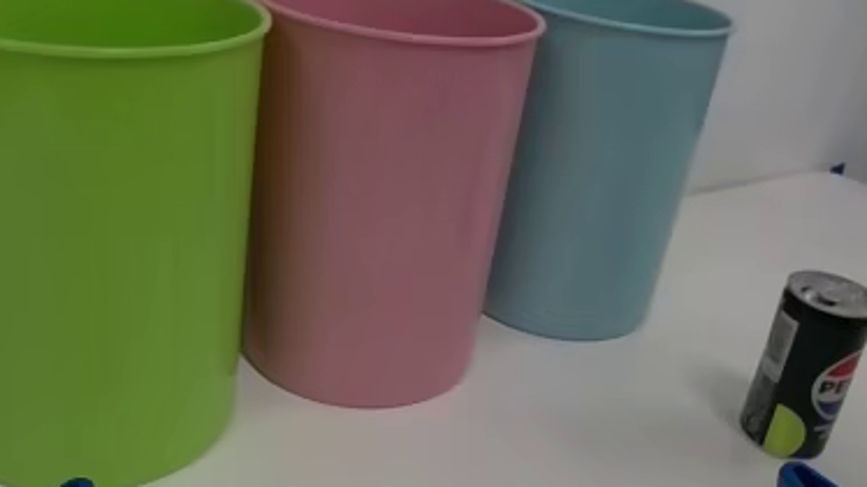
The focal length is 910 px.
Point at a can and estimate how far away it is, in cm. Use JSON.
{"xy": [814, 342], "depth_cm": 50.7}
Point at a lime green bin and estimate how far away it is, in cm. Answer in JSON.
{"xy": [79, 193], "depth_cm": 37.3}
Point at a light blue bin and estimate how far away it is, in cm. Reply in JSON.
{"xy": [613, 114], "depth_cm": 56.9}
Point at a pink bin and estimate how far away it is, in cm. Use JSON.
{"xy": [381, 147], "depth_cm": 46.1}
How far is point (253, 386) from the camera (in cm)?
53.7
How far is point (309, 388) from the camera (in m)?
0.527
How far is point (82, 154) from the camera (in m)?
0.366
